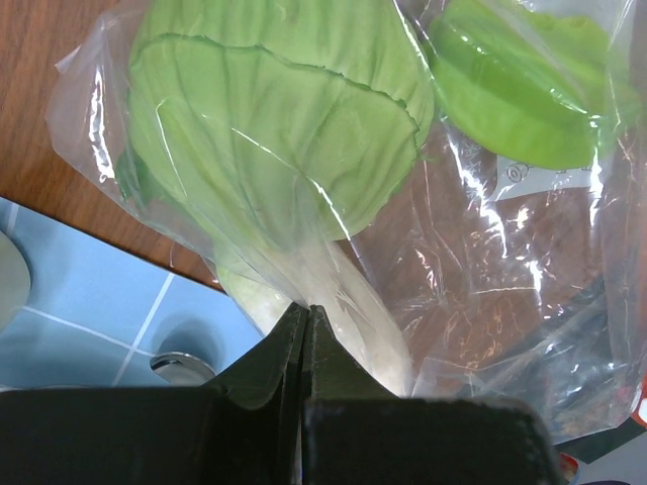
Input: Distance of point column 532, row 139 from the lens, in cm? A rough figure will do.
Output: It's 17 cm away.
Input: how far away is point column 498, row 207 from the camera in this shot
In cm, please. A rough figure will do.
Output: The camera is 21 cm from point column 498, row 207.
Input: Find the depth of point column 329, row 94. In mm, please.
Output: Roughly 139 mm from the viewpoint.
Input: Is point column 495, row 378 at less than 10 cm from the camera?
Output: no
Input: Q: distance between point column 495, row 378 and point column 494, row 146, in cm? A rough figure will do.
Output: approx 18 cm
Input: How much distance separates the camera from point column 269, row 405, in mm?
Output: I'd estimate 62 mm.
